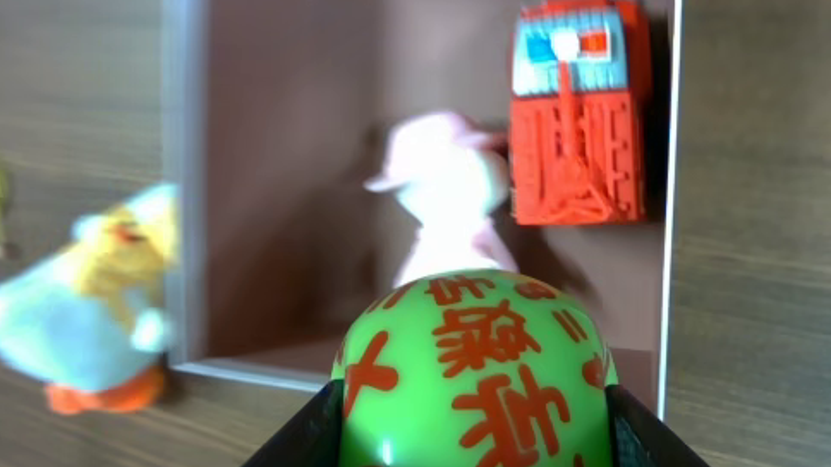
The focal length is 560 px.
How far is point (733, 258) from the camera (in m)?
0.251
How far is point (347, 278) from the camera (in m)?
0.303
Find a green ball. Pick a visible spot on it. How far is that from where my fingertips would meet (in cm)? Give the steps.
Where the fingertips would meet: pixel (486, 407), depth ≈ 9.5 cm
Green ball: pixel (476, 368), depth ≈ 8.0 cm
Forward = object depth − fingertip depth = 8.0 − 9.5 = -1.5 cm
Right of the fingertips ≈ -0.1 cm
Down from the fingertips ≈ -1.1 cm
Straight-line distance = √(forward² + right² + down²) = √((-1.5)² + (-0.1)² + (-1.1)²) = 1.9 cm
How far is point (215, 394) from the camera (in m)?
0.330
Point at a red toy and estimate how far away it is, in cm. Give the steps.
Pixel: (582, 78)
Opposite edges: (510, 108), (639, 108)
Size in pixels = 639 − 510 = 129 px
True size ≈ 4.6 cm
Depth = focal length × true size ÷ size in pixels = 560 × 4.6 ÷ 129 = 20.0 cm
